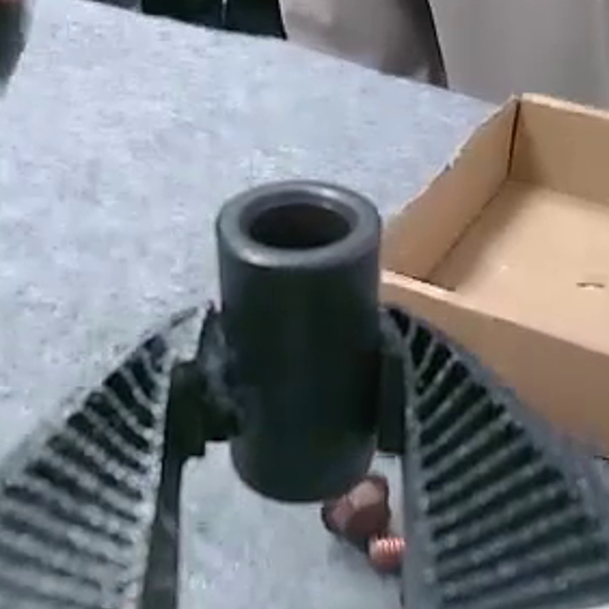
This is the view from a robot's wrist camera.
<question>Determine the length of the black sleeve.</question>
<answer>About 4.2 cm</answer>
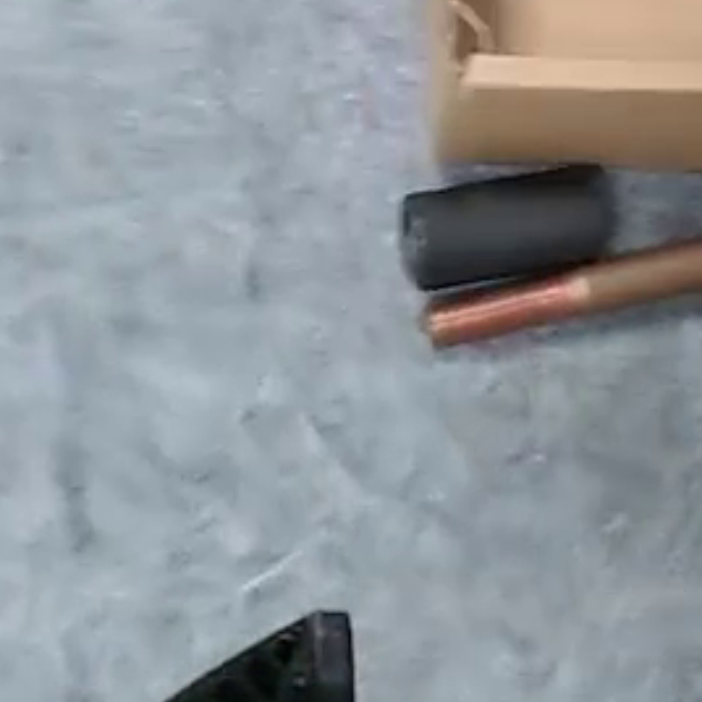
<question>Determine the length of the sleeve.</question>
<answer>About 4.1 cm</answer>
